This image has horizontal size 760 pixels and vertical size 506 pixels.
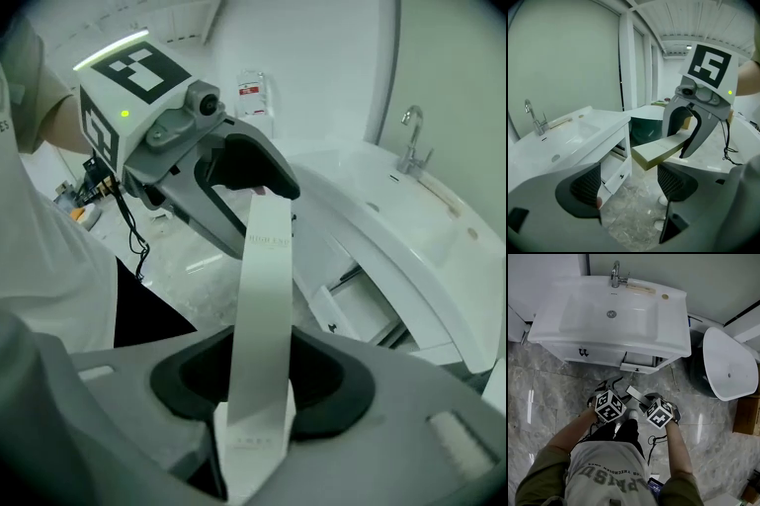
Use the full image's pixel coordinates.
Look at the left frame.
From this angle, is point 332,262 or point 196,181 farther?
point 332,262

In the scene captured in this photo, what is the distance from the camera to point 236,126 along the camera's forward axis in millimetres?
114

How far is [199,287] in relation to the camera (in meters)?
1.079

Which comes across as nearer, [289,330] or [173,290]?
[289,330]

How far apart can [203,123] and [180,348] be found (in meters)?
0.156

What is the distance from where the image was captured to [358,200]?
0.864ft

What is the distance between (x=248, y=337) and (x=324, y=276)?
50.3 centimetres

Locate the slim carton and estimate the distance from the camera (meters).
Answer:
(264, 325), 0.091 meters

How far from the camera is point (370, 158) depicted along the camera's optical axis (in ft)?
1.538

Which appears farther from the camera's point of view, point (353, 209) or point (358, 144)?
point (358, 144)

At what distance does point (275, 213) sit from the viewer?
0.116 m

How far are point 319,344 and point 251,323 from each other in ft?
0.144

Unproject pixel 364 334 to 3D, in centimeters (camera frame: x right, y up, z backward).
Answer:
(42.0, -31.3, -44.0)

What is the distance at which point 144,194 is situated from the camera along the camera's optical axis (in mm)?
99

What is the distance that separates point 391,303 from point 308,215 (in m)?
0.363

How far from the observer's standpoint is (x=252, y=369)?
0.079 meters

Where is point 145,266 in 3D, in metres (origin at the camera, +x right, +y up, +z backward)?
(-1.013, -0.124, -1.250)

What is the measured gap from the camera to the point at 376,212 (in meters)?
0.237
